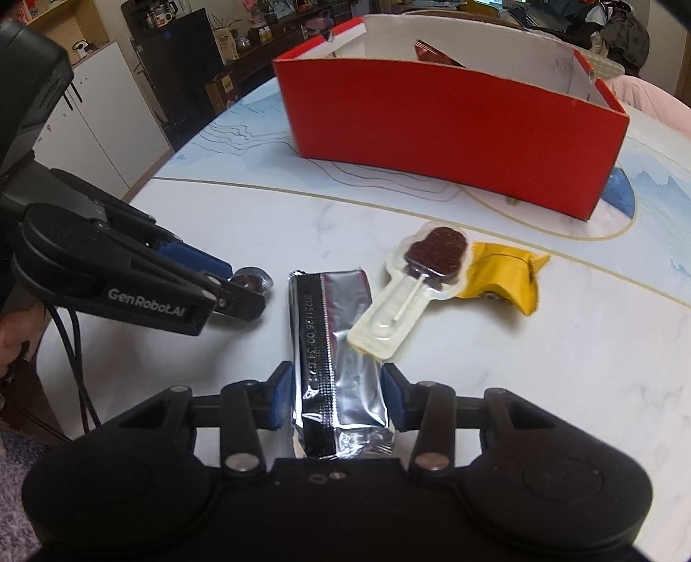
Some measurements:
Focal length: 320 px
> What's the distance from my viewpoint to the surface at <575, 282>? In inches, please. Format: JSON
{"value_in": 7.3}
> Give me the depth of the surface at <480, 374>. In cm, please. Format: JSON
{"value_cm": 16.7}
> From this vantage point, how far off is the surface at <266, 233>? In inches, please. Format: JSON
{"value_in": 9.9}
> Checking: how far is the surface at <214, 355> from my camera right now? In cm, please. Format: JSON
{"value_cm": 19.9}
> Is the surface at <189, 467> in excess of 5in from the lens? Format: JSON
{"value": false}
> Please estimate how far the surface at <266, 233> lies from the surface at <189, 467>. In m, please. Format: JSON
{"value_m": 0.219}
